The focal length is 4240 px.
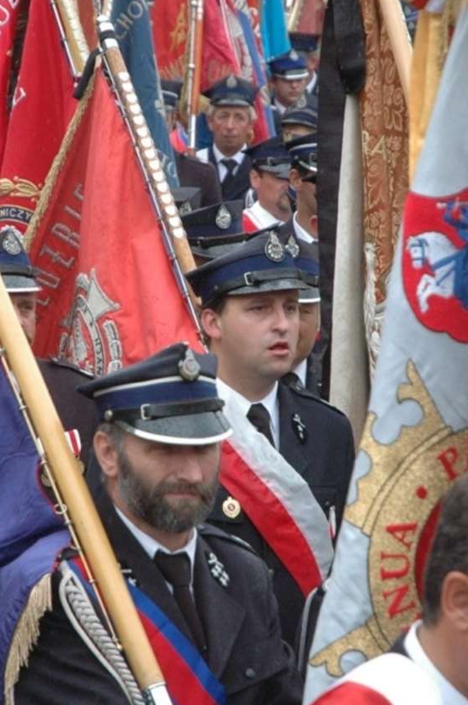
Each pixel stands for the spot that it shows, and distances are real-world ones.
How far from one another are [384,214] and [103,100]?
1.79 metres

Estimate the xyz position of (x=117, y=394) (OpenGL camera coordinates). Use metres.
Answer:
(-0.20, -0.07, -7.29)

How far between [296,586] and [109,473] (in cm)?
174

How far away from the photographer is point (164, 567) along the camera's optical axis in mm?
7238

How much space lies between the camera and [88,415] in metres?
10.0

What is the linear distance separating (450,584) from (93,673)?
184 centimetres

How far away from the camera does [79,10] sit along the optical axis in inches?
575

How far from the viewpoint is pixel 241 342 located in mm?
9924

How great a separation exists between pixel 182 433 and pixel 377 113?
165 cm

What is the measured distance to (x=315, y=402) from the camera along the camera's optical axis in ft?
32.4

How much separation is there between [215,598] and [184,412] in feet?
1.07

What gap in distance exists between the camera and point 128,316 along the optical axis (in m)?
9.83

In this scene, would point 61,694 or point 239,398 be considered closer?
point 61,694

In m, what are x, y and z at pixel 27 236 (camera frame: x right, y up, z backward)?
(-0.53, 0.30, -10.84)

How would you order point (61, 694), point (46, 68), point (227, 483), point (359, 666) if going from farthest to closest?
point (46, 68)
point (227, 483)
point (61, 694)
point (359, 666)

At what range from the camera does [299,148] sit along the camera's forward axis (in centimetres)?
1626

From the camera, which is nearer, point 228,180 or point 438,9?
point 438,9

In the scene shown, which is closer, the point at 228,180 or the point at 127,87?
the point at 127,87

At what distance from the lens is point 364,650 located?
5925 mm

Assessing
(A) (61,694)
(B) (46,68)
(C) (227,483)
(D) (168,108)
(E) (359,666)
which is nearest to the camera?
(E) (359,666)

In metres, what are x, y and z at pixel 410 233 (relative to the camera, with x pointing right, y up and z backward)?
(0.25, 0.17, -6.08)

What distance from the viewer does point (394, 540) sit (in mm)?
5946

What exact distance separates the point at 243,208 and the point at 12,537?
7.45 m
